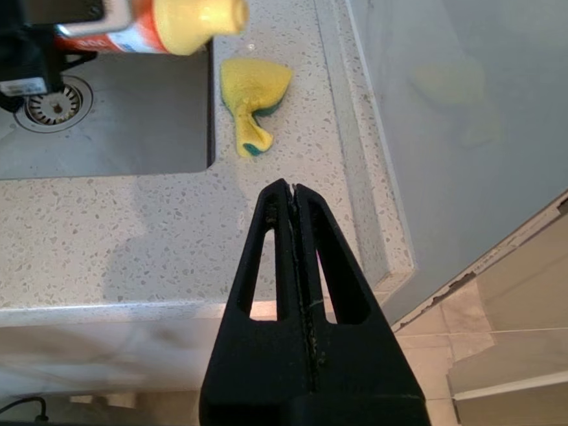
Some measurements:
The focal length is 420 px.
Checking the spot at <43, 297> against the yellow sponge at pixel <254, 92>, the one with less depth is the spot at <43, 297>.
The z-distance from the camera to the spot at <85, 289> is 11 inches.
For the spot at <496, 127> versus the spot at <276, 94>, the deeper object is the spot at <276, 94>.
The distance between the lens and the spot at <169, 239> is 12 inches.
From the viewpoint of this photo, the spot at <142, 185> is 13 inches away.
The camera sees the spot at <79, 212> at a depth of 12 inches.
